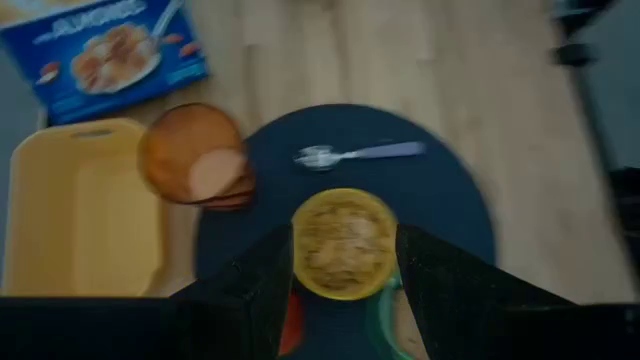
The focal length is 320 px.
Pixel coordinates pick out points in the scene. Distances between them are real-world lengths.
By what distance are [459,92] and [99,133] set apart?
0.472m

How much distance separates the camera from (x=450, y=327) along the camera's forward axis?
7.3cm

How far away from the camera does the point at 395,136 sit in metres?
0.441

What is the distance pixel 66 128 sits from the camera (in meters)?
0.361

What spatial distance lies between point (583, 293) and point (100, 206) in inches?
24.36

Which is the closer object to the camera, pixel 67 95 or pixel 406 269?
pixel 406 269

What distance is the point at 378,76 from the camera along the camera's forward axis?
1.528 feet

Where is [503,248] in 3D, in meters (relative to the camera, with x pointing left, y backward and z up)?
(-0.232, -0.411, -0.084)

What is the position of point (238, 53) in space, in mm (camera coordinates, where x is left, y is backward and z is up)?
(122, -471, 189)

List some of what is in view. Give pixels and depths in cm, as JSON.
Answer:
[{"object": "bowl", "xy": [342, 243], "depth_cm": 35.8}]

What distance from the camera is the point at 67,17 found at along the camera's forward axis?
0.367 m

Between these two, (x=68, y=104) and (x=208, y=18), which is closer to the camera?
(x=68, y=104)

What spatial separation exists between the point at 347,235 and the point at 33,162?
36.3 cm

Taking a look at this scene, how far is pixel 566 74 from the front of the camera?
47.2 centimetres

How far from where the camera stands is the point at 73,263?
1.280ft

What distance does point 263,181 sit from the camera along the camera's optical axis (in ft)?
1.383

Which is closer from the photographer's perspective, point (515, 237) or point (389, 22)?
point (515, 237)

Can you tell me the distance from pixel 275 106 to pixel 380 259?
0.818ft
